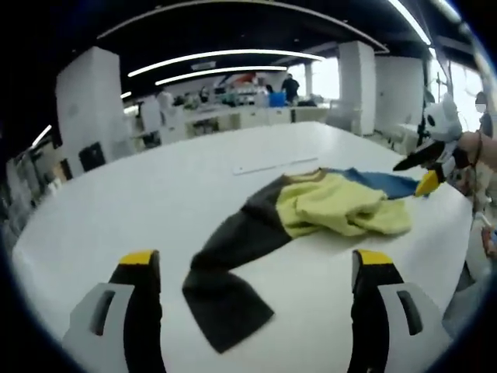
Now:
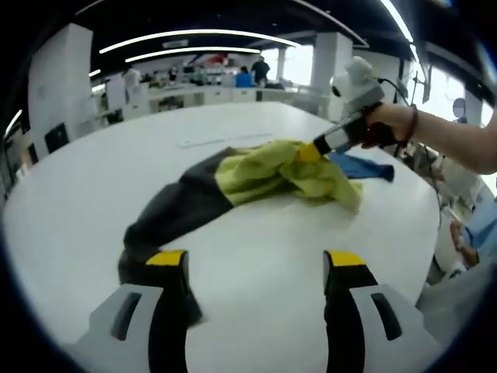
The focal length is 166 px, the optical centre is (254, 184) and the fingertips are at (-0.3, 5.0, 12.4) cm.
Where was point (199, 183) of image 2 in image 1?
[261, 213]
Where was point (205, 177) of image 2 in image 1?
[267, 207]
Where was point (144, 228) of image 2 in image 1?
[212, 256]
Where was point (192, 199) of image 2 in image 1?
[255, 229]
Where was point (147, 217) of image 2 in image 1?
[213, 247]
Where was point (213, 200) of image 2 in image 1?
[277, 230]
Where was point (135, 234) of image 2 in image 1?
[202, 261]
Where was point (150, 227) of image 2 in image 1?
[217, 255]
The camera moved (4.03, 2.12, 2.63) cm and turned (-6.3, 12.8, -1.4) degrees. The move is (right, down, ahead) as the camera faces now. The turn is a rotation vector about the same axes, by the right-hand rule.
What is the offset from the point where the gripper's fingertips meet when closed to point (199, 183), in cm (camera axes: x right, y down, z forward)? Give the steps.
Match in image 1: (261, 213)
Lens distortion: too large to triangulate
Estimated depth ≈ 27.6 cm
Right of the camera ≈ -9.6 cm
Down from the camera ≈ -0.2 cm
From the fingertips = (right, down, depth) − fingertips = (-9.6, -0.2, 27.6) − (-0.3, 5.0, 12.4) = (-9.3, -5.2, 15.2) cm
Would closing now pinch that exact spot? no
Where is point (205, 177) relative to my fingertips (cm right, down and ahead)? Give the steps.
Match in image 1: (267, 207)
Lens distortion: too large to triangulate
Estimated depth ≈ 28.7 cm
Right of the camera ≈ -8.8 cm
Down from the camera ≈ -1.2 cm
From the fingertips = (right, down, depth) − fingertips = (-8.8, -1.2, 28.7) − (-0.3, 5.0, 12.4) = (-8.5, -6.2, 16.3) cm
Would closing now pinch that exact spot? no
